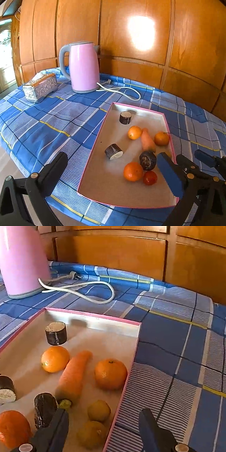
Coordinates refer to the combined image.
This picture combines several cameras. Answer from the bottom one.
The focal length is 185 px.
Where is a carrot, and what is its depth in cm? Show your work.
Position in the image: (74, 376)
Edges: (63, 372), (83, 378)
Apparent span = sqrt((83 - 63)^2 + (378 - 372)^2) = 21 px
True span ≈ 2.6 cm
Depth = focal length * true span / apparent span = 185 * 2.6 / 21 = 22.9 cm
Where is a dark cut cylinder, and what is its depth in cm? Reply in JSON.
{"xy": [44, 409], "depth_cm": 16.7}
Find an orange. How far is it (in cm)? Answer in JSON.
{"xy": [11, 429], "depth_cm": 15.6}
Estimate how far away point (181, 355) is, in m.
0.288
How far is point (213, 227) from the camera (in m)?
0.297
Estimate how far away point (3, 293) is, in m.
0.514
